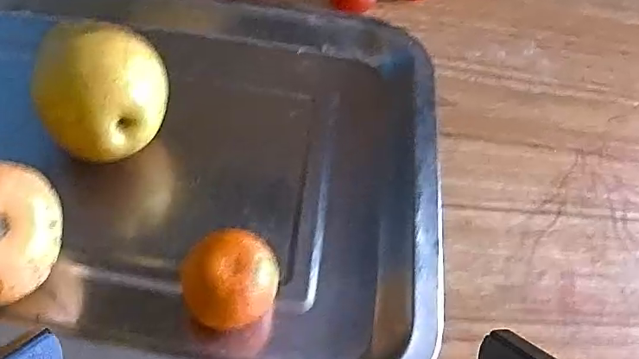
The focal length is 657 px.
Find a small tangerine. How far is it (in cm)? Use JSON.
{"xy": [230, 278], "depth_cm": 20.6}
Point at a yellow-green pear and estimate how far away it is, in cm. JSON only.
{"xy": [101, 91], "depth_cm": 23.1}
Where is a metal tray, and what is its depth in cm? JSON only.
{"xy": [374, 353], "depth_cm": 21.4}
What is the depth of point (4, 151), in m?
0.266
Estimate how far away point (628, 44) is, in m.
0.342
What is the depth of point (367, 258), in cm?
24.4
